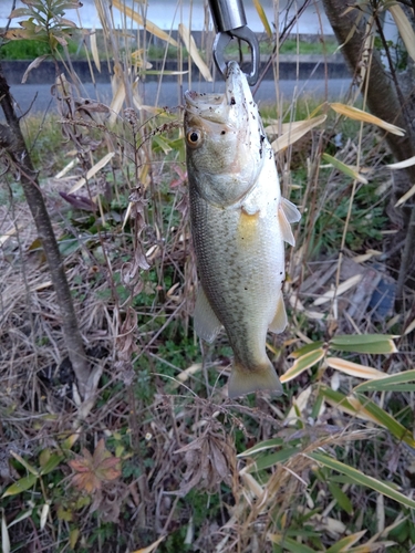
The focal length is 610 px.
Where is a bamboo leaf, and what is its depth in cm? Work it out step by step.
Position in the image: (365, 117)
Endpoints: (330, 104), (404, 133)
Size in the image = √((404 - 330)² + (133 - 104)²) = 79 px
Real size ≈ 9.0 cm
Distance = focal length · real size / size in the image = 610 · 9.0 / 79 = 69.5 cm
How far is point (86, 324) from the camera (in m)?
0.976
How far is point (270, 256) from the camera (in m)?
0.513
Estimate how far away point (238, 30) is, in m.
0.439
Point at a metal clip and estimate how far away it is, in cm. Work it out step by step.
Position in the image: (225, 42)
Endpoints: (219, 32), (258, 73)
Size in the image = √((258 - 219)² + (73 - 32)²) = 57 px
Real size ≈ 4.2 cm
Distance = focal length · real size / size in the image = 610 · 4.2 / 57 = 44.9 cm
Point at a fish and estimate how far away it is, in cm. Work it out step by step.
Position in the image: (237, 230)
Endpoints: (227, 68), (253, 389)
Size in the image = √((253 - 227)² + (389 - 68)²) = 322 px
Real size ≈ 27.3 cm
Distance = focal length · real size / size in the image = 610 · 27.3 / 322 = 51.7 cm
